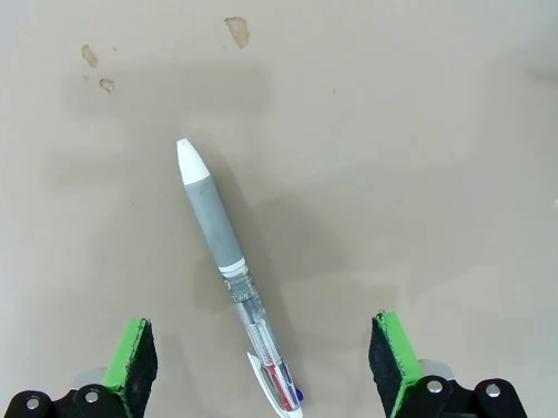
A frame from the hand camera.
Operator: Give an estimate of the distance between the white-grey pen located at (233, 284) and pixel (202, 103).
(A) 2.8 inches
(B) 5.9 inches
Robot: (A)
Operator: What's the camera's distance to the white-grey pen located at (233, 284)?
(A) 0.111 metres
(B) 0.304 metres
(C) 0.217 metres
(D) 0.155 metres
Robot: (D)
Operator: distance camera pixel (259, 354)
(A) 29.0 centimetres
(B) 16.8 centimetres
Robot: (B)
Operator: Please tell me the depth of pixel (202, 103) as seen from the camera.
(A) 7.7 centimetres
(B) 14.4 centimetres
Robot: (B)
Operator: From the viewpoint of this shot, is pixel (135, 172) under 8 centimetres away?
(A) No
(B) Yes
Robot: (A)
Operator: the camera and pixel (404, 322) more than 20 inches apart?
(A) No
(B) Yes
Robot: (A)
